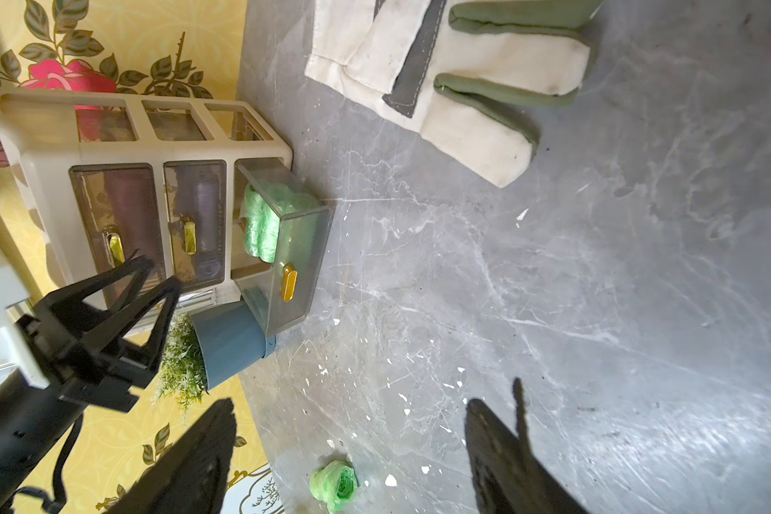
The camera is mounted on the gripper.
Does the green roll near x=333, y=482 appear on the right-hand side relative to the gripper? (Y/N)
N.

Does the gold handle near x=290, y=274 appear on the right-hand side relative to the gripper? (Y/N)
N.

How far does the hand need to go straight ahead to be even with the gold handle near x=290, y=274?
23.7 centimetres or so.

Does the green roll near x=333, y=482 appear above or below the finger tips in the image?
In the image, the green roll near x=333, y=482 is below the finger tips.

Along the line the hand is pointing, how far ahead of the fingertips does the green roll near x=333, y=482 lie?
Estimated 17.6 centimetres.

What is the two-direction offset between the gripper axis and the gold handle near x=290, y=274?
It's 6.0 centimetres left and 10.5 centimetres down in the gripper's frame.

